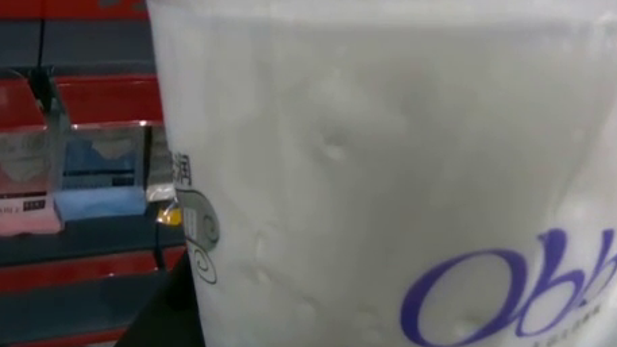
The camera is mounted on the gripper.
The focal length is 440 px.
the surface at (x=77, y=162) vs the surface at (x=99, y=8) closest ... surface at (x=99, y=8)
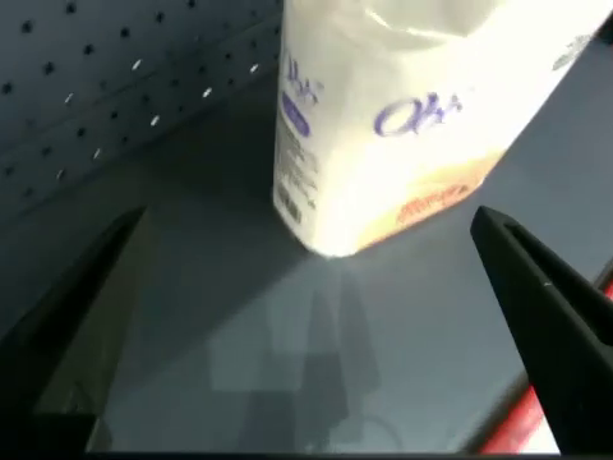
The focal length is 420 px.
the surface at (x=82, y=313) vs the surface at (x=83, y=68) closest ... surface at (x=82, y=313)
